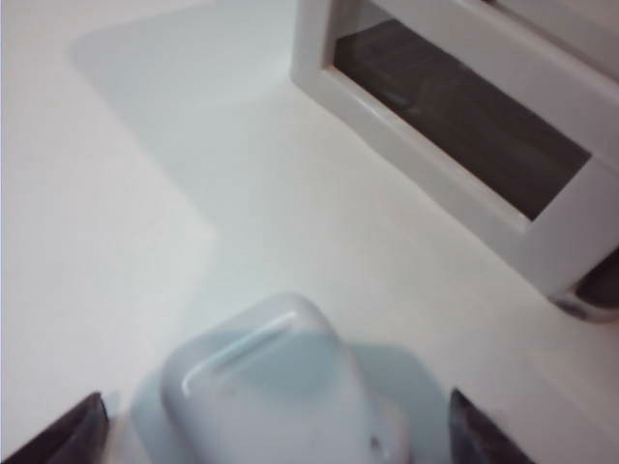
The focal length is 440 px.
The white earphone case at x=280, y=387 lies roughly 6 millimetres from the fingertips.
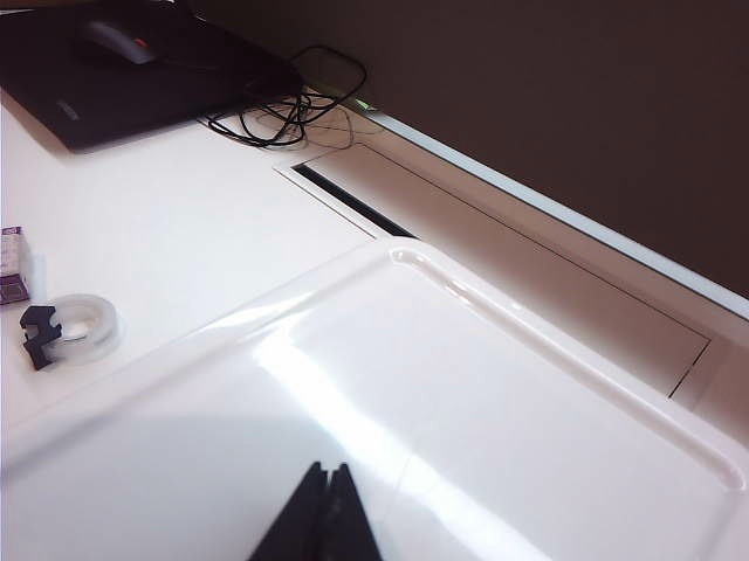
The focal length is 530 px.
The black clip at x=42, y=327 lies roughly 292 millimetres from the fingertips.
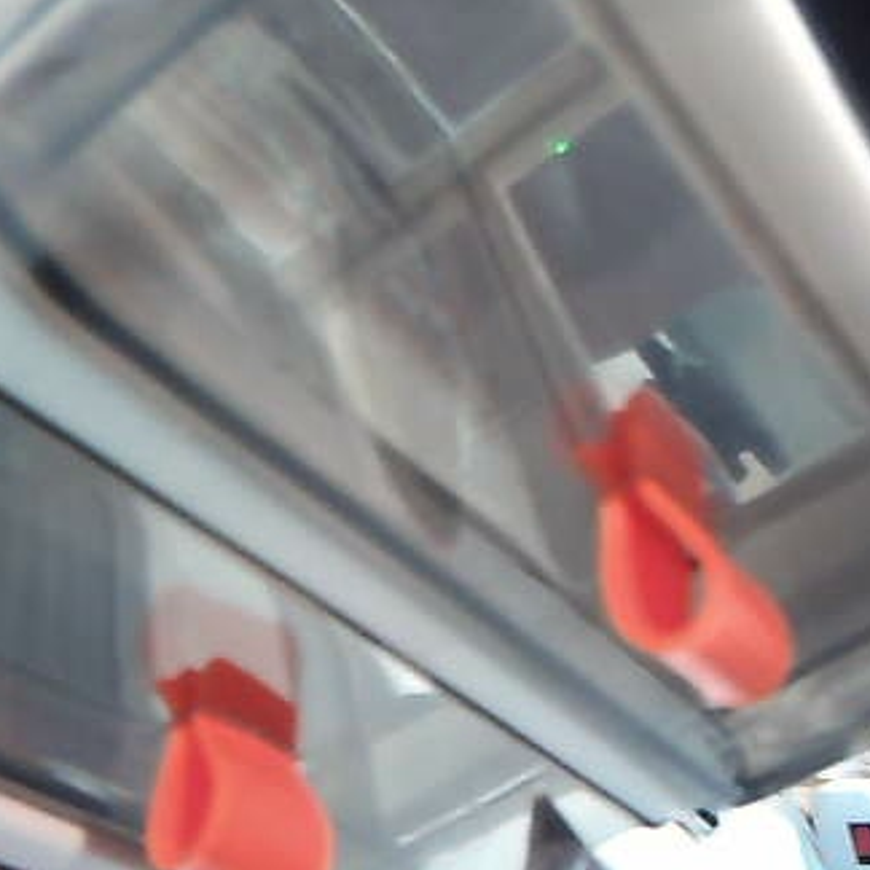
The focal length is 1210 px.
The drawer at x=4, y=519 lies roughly 33 millimetres from the fingertips.
